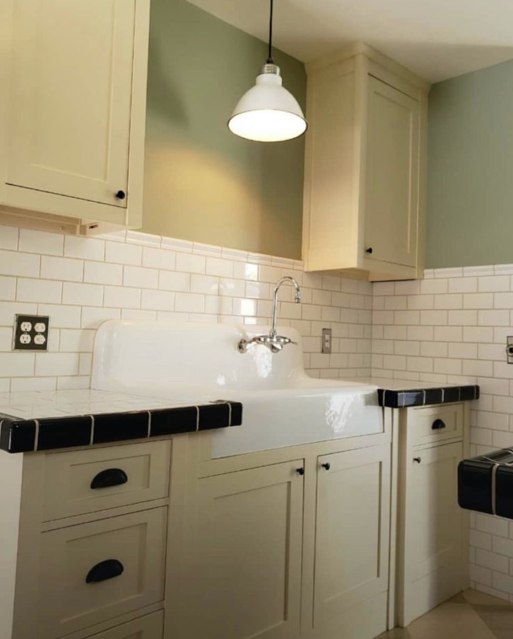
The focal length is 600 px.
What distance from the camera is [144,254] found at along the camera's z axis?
2.28 meters

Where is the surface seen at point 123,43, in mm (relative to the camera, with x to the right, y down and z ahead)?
(-418, -868, 1883)

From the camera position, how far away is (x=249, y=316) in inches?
105

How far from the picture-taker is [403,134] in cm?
305

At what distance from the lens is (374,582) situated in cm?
231

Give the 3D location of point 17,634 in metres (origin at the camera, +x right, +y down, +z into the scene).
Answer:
(-0.50, 0.66, 1.26)

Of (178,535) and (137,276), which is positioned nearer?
(178,535)

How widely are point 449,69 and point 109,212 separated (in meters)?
2.08

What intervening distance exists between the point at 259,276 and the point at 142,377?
32.8 inches

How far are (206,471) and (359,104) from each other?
75.6 inches

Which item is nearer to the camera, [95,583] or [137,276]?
[95,583]

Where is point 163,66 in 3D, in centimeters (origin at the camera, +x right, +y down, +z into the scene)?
(-37, -101, 240)

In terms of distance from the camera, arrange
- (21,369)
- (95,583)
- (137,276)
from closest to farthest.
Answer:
1. (95,583)
2. (21,369)
3. (137,276)

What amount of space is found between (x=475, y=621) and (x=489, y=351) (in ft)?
3.89

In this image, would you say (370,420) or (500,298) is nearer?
(370,420)

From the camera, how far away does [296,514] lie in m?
1.96

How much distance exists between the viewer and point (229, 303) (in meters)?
2.60

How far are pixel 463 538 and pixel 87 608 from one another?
79.0 inches

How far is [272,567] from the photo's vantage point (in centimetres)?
188

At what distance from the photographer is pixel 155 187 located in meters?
2.35

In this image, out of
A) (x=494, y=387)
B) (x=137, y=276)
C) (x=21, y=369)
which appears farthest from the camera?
(x=494, y=387)

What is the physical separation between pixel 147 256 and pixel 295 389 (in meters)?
0.77

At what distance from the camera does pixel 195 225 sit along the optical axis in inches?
98.4
